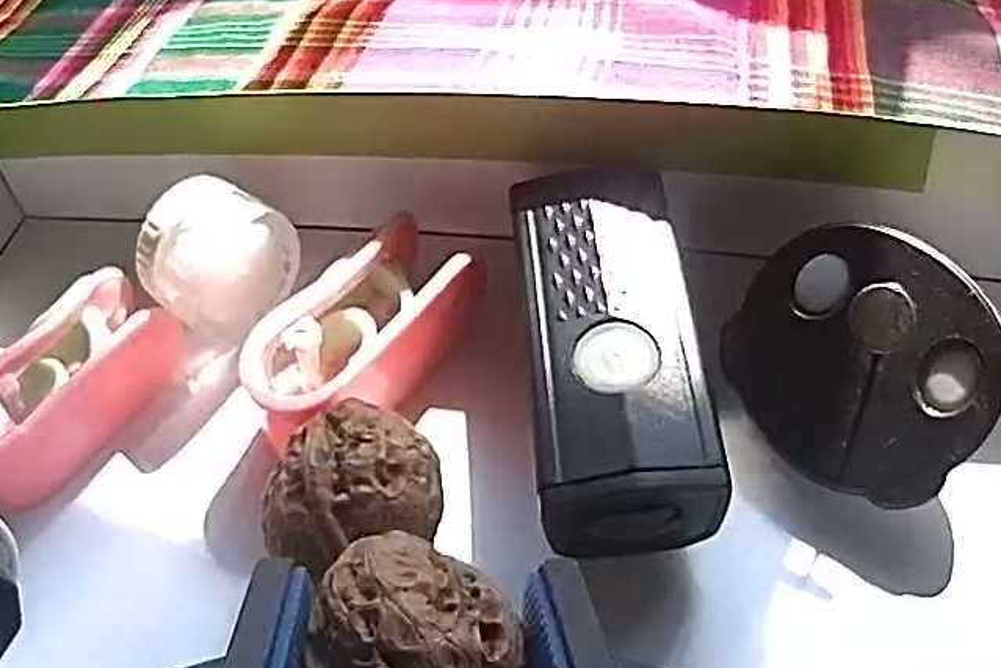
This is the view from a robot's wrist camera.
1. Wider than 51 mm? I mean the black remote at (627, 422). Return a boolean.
False
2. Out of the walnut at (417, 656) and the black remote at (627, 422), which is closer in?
walnut
